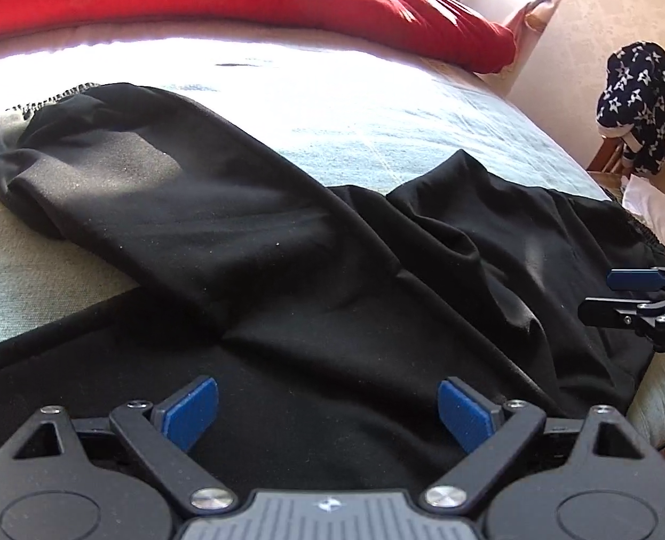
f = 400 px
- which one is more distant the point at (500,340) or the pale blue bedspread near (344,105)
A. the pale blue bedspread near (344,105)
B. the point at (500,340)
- A
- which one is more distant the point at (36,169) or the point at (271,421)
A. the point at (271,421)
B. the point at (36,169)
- B
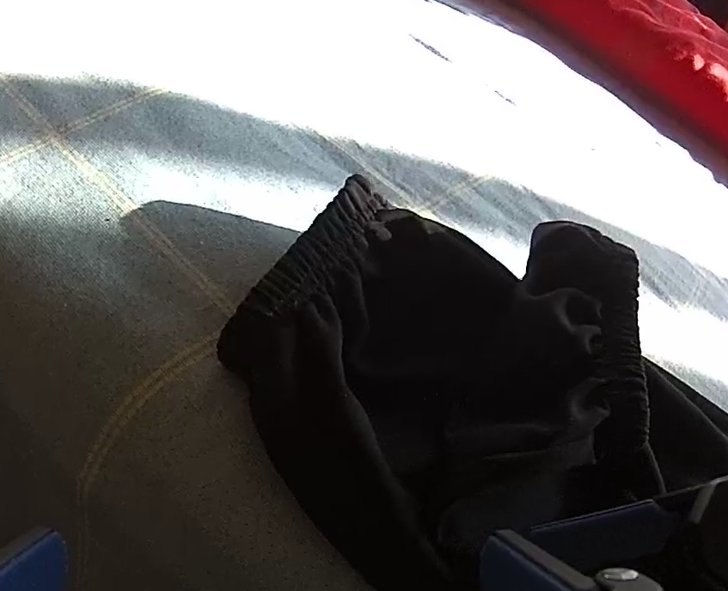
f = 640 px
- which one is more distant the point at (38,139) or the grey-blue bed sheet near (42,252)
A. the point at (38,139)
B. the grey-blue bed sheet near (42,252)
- A
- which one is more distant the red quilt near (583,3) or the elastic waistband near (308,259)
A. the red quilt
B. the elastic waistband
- A
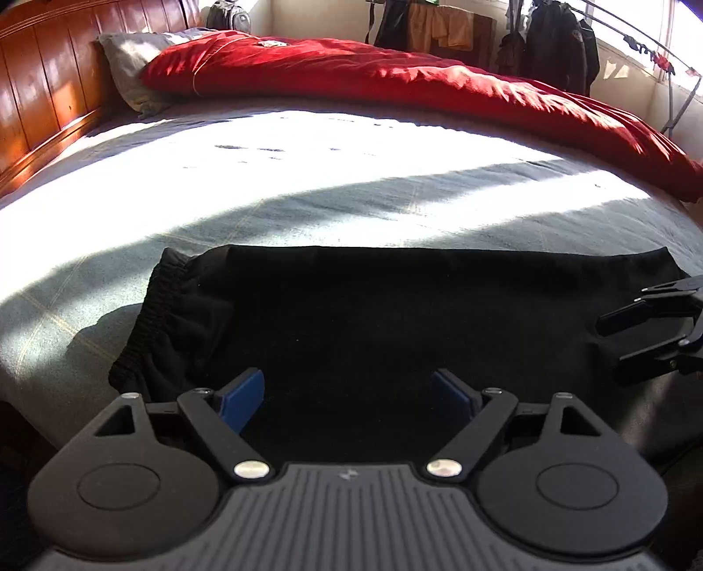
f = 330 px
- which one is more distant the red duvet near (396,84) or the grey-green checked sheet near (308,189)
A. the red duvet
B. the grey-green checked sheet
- A
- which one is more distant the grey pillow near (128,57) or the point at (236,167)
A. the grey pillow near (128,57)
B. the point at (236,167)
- A
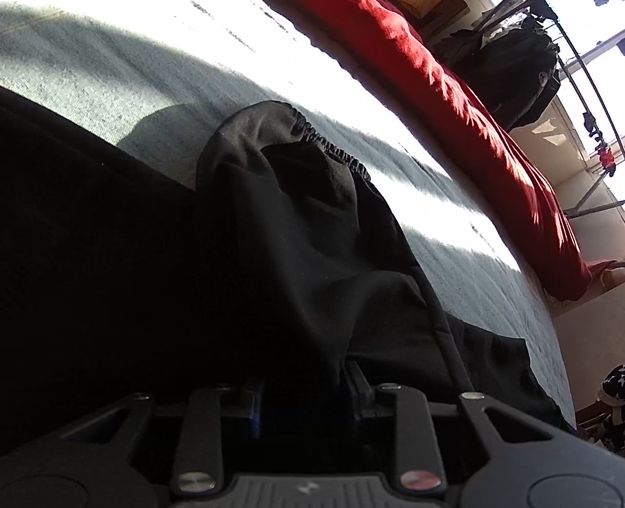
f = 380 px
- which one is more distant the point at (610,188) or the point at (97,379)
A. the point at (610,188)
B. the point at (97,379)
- A
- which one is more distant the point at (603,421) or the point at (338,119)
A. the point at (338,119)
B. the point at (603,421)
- B
